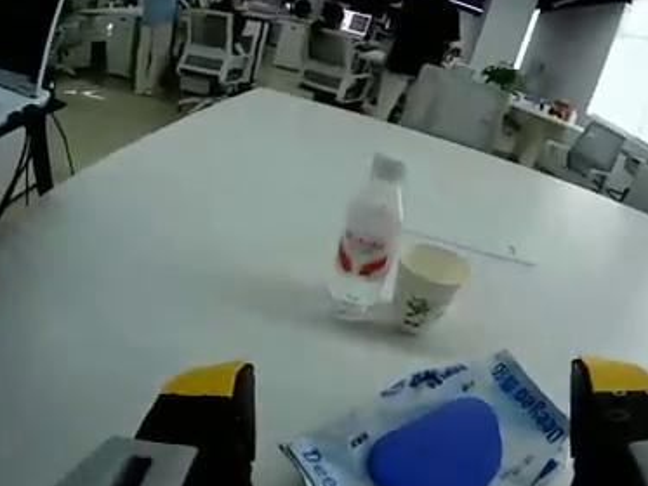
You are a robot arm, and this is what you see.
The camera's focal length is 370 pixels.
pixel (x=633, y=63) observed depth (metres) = 2.48
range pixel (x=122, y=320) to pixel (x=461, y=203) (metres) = 0.60
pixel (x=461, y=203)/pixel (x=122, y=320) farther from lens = pixel (x=461, y=203)
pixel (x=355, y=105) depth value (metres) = 2.92
